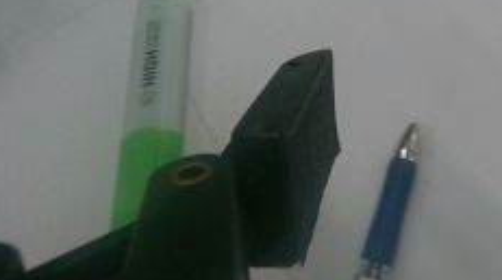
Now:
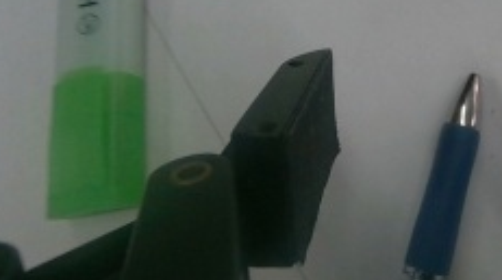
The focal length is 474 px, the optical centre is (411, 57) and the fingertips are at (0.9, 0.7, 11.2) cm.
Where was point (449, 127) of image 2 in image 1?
[394, 161]
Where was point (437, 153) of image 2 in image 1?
[387, 178]
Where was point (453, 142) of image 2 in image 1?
[397, 171]
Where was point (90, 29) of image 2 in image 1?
[148, 101]
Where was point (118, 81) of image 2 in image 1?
[165, 137]
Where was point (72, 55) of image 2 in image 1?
[135, 120]
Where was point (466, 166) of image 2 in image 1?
[406, 187]
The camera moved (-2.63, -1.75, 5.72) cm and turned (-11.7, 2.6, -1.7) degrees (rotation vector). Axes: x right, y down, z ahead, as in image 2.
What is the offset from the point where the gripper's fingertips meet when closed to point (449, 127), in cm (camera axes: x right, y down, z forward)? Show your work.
Match in image 1: (394, 161)
Lens distortion: small
With the camera's turn undone = (394, 161) rotated by (11.7, -2.6, 1.7) degrees = (371, 62)
Disparity in x = 371 − 449 = -78 px
Pixels from centre = 371 − 411 = -40 px
Depth = (focal length × move right − pixels from centre × move ahead) / disparity = (474 × (-2.63) − (-40) × 5.72) / (-78) = (-1246.62 − (-228.8)) / (-78) = -1017.82 / (-78) = 13.0 cm
Right of the camera = (x − centre x) × depth / focal length = (449 − 411) × 13.0 / 474 = 1.0 cm
Down from the camera = (y − centre y) × depth / focal length = (127 − 57) × 13.0 / 474 = 1.9 cm
Offset = (right, down, depth) − fingertips = (1.0, 1.9, 13.0) − (0.9, 0.7, 11.2) = (0.1, 1.2, 1.8) cm
Between the fingers? maybe
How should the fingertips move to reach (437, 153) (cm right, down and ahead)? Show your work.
Match in image 1: (387, 178)
Lens distortion: small
With the camera's turn undone = (387, 178) rotated by (11.7, -2.6, 1.7) degrees = (364, 78)
Disparity in y = 78 − 153 = -75 px
Pixels from centre = 78 − 57 = 21 px
Depth = (focal length × move down − pixels from centre × move ahead) / disparity = (474 × (-1.75) − 21 × 5.72) / (-75) = (-829.5 − 120.12) / (-75) = -949.62 / (-75) = 12.7 cm
Right of the camera = (x − centre x) × depth / focal length = (437 − 411) × 12.7 / 474 = 0.7 cm
Down from the camera = (y − centre y) × depth / focal length = (153 − 57) × 12.7 / 474 = 2.6 cm
Offset = (right, down, depth) − fingertips = (0.7, 2.6, 12.7) − (0.9, 0.7, 11.2) = (-0.2, 1.9, 1.5) cm
Between the fingers? no
